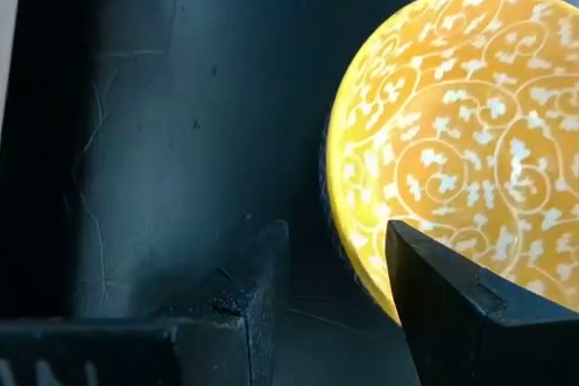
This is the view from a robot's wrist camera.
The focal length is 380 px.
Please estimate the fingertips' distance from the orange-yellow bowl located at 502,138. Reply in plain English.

Distance is 101 mm.

